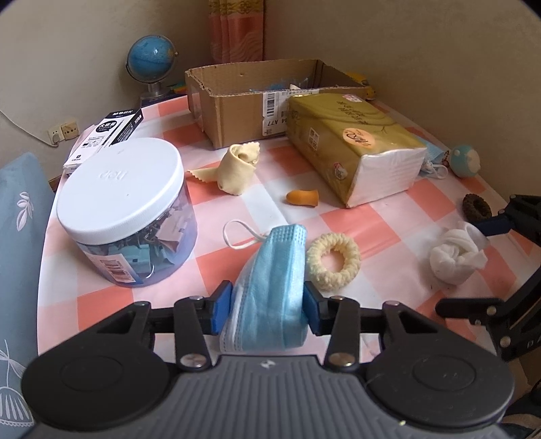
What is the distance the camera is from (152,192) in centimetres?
13.5

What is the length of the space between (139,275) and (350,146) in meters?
0.191

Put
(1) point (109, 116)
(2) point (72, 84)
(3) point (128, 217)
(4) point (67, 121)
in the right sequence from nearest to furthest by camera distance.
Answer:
1. (3) point (128, 217)
2. (1) point (109, 116)
3. (2) point (72, 84)
4. (4) point (67, 121)

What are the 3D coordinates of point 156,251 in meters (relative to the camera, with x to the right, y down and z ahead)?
(-0.075, 0.016, 0.158)

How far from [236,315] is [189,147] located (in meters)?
0.234

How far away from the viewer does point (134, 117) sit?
1.062 ft

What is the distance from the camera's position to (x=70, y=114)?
0.842m

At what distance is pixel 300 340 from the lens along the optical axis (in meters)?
0.117

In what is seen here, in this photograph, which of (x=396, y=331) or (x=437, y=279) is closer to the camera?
(x=396, y=331)

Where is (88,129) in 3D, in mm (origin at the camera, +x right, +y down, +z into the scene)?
(-332, -182, 355)

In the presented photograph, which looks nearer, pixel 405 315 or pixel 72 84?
pixel 405 315

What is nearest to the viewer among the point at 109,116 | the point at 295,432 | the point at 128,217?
the point at 295,432

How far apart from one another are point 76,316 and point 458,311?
0.932 ft

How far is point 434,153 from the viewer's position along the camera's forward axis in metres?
0.251

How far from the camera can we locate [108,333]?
0.229 ft

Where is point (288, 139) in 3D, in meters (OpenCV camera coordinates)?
(0.026, -0.109, 0.301)

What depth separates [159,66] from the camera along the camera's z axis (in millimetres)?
788

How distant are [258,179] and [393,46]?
1.312ft

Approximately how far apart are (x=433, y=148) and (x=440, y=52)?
0.208 meters

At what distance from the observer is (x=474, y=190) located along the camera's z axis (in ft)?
0.847

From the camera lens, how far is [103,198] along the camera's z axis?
0.436ft

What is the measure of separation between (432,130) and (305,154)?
0.929ft

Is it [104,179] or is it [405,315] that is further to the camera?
[104,179]
